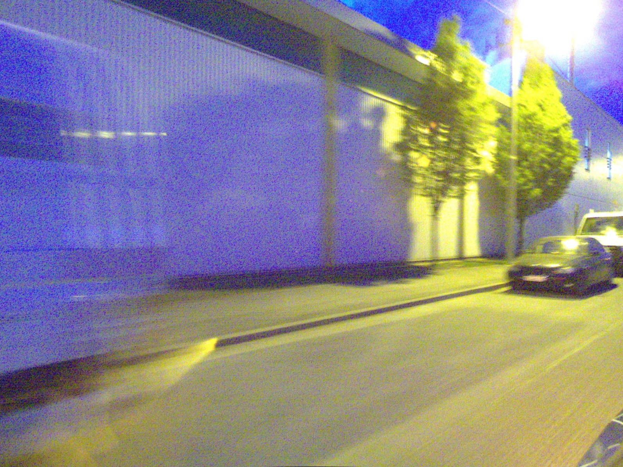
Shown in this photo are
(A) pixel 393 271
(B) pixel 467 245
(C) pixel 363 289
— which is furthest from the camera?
(B) pixel 467 245

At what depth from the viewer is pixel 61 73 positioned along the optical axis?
2.19 m

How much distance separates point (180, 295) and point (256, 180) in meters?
3.87

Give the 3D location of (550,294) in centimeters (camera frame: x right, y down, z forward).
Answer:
(583, 142, 943)

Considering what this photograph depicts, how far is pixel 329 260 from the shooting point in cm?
1202

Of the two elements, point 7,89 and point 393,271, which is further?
point 393,271

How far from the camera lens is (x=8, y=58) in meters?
2.04

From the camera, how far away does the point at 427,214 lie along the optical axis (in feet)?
51.2

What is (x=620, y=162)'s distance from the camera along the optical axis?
36.0 m

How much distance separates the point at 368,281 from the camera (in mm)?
10107

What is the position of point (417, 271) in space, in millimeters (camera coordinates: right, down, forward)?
(3364, 1174, 12312)

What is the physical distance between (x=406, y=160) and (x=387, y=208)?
1.92 metres

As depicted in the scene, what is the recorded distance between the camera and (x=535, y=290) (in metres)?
9.95

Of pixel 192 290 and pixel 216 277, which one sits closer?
pixel 192 290

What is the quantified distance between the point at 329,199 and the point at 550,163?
10.8m

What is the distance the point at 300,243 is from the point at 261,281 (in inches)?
92.8

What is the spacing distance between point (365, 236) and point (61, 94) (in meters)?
11.6

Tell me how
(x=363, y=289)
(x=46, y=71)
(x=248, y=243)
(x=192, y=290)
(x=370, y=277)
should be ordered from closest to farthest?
(x=46, y=71), (x=192, y=290), (x=363, y=289), (x=248, y=243), (x=370, y=277)

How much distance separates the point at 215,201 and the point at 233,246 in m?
1.19

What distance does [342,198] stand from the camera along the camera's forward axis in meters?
12.5

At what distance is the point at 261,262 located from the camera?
416 inches

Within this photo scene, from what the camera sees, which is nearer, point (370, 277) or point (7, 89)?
point (7, 89)

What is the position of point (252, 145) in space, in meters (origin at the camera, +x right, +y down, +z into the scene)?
(-1.59, -2.25, 10.25)
